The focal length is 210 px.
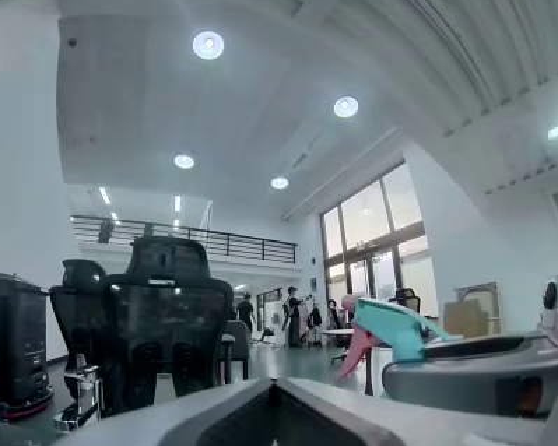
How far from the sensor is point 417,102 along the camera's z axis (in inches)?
63.31

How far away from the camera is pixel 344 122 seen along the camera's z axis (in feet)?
14.383

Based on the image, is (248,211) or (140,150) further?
(248,211)

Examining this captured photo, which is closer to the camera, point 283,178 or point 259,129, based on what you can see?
point 259,129

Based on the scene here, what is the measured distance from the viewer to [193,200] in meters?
6.246

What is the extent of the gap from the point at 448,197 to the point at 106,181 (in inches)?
313.77

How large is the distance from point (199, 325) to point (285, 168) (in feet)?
17.567

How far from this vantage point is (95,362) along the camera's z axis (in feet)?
2.285

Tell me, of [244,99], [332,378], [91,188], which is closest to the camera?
[332,378]

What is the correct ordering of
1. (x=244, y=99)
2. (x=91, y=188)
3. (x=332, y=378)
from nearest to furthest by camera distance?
(x=332, y=378) → (x=244, y=99) → (x=91, y=188)

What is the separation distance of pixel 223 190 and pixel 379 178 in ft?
14.122

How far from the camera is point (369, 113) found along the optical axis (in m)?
4.086

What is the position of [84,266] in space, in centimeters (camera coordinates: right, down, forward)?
(-99.4, 16.9, 82.7)

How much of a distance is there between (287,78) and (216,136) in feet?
6.821

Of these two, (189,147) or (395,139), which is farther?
(189,147)

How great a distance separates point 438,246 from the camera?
10.751ft

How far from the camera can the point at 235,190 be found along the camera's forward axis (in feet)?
20.760

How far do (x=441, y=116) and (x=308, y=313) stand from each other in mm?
5038

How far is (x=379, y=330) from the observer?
0.134 metres

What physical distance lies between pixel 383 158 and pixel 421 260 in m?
2.421

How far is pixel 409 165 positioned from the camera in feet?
13.544

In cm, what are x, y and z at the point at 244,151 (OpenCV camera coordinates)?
(-85.5, -180.7, 531.0)

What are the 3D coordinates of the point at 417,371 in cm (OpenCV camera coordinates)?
(8.2, 8.0, 9.0)
